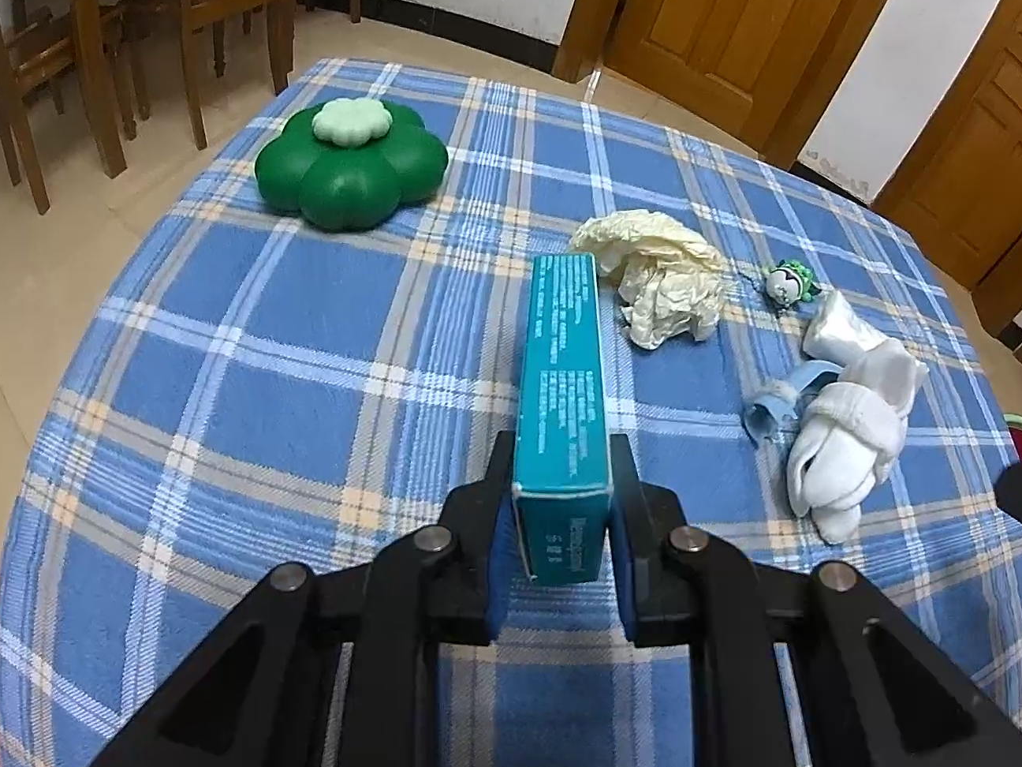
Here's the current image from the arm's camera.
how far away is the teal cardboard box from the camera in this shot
3.6 inches
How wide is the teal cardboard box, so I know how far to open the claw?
0.7 inches
